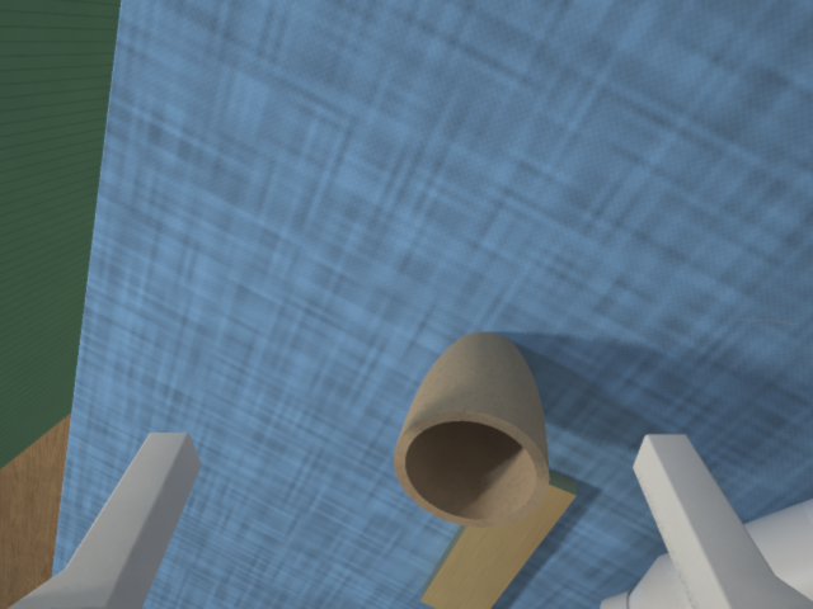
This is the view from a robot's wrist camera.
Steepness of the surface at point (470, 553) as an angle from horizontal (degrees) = 0
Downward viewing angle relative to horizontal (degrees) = 60
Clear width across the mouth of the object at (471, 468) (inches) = 1.5
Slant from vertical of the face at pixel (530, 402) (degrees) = 3
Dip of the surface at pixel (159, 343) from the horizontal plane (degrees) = 0
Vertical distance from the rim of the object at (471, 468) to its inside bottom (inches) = 2.2
